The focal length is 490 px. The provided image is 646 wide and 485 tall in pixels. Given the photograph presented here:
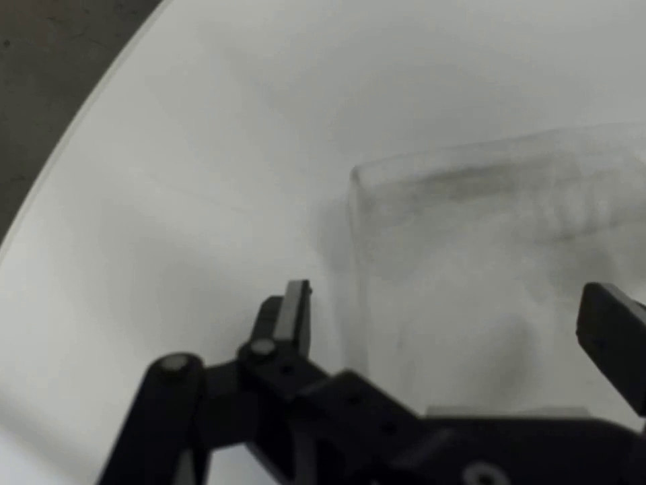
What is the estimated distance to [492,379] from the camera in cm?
18.3

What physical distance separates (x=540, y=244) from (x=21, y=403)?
196mm

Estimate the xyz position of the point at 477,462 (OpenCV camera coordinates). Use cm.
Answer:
(2.3, 3.2, 7.2)

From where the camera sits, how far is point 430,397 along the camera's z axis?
18.4cm

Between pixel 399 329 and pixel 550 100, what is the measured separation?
0.100 m

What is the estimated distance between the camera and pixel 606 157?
175 millimetres

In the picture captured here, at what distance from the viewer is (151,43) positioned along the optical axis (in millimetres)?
168

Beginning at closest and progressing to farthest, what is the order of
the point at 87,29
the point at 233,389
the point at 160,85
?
1. the point at 233,389
2. the point at 160,85
3. the point at 87,29

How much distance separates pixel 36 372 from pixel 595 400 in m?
0.208

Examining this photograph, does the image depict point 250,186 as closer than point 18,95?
Yes

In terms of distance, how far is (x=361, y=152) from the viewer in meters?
0.175

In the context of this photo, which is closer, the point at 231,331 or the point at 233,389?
the point at 233,389

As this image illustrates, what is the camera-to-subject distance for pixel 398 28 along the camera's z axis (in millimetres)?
170

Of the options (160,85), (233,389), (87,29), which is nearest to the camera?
(233,389)

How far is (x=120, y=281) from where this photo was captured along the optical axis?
0.178 metres

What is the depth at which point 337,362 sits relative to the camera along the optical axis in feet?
0.604

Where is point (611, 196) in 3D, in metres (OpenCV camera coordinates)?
(0.106, -0.017, 0.176)

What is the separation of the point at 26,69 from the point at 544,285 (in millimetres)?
970

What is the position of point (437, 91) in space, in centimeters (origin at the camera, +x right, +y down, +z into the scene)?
(4.1, -5.3, 17.3)

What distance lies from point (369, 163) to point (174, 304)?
0.282ft

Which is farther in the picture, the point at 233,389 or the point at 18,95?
the point at 18,95

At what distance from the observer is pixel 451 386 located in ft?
0.601

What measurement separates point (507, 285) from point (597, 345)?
0.040 meters
